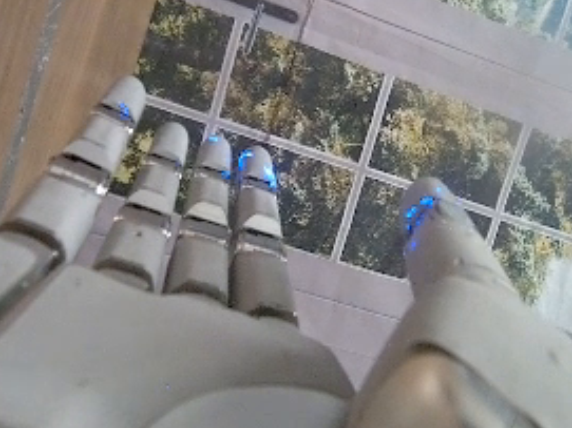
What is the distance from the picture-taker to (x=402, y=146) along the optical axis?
23.62 inches

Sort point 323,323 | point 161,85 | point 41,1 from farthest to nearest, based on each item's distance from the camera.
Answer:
point 323,323
point 161,85
point 41,1

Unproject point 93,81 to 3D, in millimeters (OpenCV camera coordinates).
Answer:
(-169, -109, 409)

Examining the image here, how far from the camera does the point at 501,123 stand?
23.93 inches

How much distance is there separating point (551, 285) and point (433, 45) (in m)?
0.35

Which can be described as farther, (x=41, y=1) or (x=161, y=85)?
(x=161, y=85)

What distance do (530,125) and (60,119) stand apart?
55.5 cm

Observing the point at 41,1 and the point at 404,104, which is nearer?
the point at 41,1

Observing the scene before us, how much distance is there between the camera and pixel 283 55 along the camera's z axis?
0.56 metres

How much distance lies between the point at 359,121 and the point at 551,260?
0.32m

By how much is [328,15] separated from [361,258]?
28.5 centimetres

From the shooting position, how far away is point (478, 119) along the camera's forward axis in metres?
0.60

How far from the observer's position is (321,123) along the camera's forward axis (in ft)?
1.91

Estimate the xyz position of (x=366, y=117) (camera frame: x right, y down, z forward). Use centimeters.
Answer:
(10.1, -11.4, 58.8)

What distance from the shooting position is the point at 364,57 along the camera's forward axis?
57.4cm

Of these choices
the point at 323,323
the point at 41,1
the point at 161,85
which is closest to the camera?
the point at 41,1

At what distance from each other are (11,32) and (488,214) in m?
0.57

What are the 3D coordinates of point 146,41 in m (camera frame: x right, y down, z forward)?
(-0.163, -0.189, 0.543)

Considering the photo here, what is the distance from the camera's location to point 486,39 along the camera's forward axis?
0.58 metres

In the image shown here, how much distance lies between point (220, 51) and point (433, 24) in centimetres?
26.5

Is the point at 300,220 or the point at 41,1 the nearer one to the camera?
the point at 41,1

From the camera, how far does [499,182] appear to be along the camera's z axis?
622mm

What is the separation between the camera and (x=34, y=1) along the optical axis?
264mm
